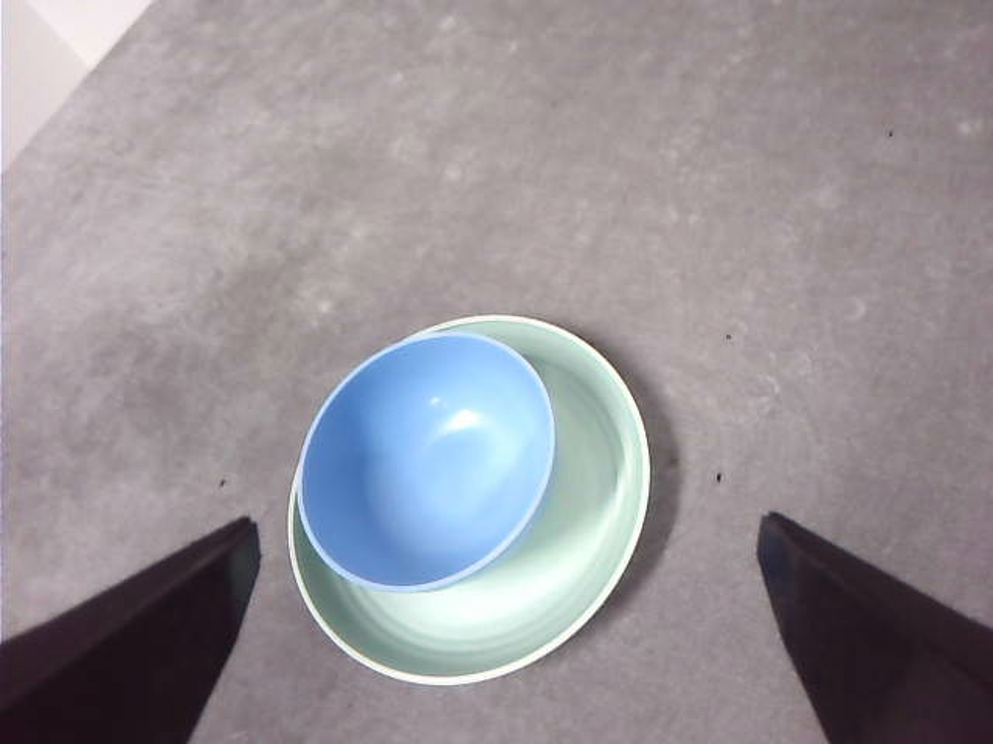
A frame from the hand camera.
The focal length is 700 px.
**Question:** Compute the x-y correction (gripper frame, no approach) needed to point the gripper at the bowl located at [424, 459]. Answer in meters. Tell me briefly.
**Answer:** Go 0.049 metres left and 0.122 metres down.

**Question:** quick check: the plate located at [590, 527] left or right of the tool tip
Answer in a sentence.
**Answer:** Horizontally, the plate located at [590, 527] is offset from the gripper to the right.

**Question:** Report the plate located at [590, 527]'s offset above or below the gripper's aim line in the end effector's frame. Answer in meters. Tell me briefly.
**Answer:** Move the gripper 0.133 metres down.

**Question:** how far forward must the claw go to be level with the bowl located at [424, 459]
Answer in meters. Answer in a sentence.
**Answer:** Counting only the direction the gripper points, the bowl located at [424, 459] is ahead of the jaw tips by 0.253 metres.

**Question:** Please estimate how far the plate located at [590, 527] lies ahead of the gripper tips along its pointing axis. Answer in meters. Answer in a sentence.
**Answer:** Measured along the approach axis, the fingertips are short of the plate located at [590, 527] by 0.200 metres.

